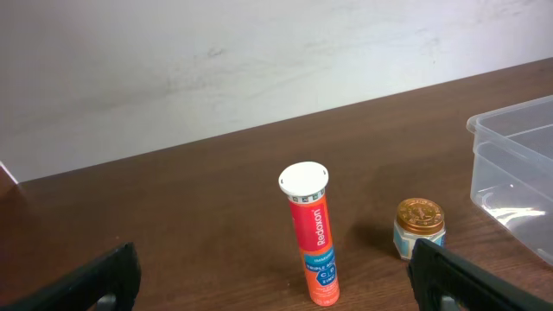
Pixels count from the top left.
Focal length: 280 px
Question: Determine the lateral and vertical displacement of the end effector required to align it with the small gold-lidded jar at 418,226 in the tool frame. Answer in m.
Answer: right: 0.120 metres and down: 0.087 metres

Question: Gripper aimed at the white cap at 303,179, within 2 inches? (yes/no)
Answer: yes

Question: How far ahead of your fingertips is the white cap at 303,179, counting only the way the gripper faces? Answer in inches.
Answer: 3.3 inches

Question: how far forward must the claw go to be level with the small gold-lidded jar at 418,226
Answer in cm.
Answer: 11.7 centimetres

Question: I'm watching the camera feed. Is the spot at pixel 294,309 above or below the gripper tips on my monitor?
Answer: below

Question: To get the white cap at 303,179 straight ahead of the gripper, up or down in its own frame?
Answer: down

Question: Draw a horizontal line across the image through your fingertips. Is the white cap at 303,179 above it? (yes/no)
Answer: yes

